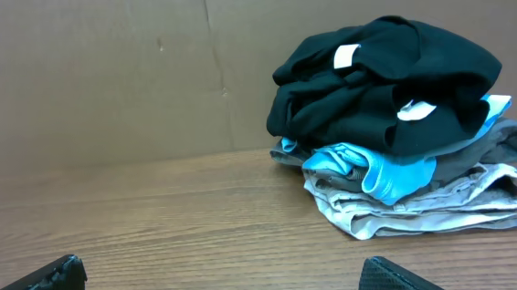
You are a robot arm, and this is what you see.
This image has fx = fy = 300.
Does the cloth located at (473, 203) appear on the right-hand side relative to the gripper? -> yes
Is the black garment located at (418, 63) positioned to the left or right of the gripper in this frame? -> right
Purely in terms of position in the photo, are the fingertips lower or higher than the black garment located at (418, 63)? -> lower
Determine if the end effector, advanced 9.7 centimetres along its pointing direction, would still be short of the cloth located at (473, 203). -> yes
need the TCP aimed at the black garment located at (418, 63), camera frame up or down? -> up
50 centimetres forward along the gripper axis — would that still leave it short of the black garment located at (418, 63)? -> no
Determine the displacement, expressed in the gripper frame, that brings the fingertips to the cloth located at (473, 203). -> 27.3 centimetres right, 10.3 centimetres down, 20.3 centimetres forward
